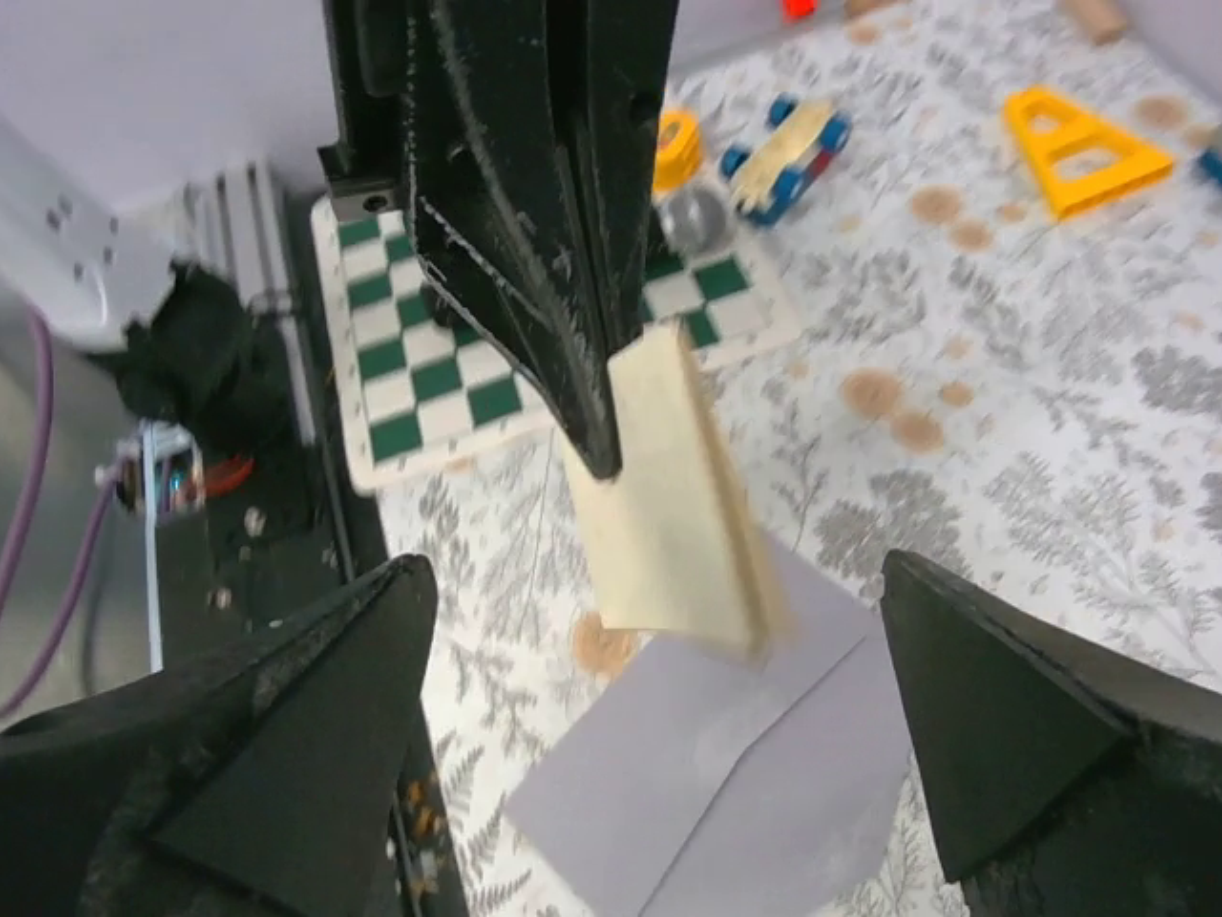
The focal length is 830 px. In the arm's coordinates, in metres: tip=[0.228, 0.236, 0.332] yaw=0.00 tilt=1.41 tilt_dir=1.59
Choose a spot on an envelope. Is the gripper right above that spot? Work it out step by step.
Envelope: at (701, 807)
Going straight down, the gripper lands at: (674, 617)
Offset right in the picture ≈ -0.024 m (as if seen from straight overhead; perspective puts the point's pixel right of the landing spot)
Offset up in the picture ≈ 0.006 m (as if seen from straight overhead; perspective puts the point's pixel below the landing spot)
Picture right, in the arm's axes = (cos(yaw), sin(yaw)) = (cos(0.00), sin(0.00)) = (1.000, 0.000)
Picture up, in the arm's axes = (-sin(yaw), cos(yaw)) = (0.000, 1.000)
Move = offset right × picture right + offset up × picture up = -0.024 × (1.000, 0.000) + 0.006 × (0.000, 1.000) = (-0.024, 0.006) m
Goal = tip + move = (0.228, 0.236) + (-0.024, 0.006) = (0.204, 0.242) m
Length of the move = √((-0.024)² + 0.006²) = 0.025 m
Lined up (within 0.02 m)? 0.025 ≥ 0.02, so no
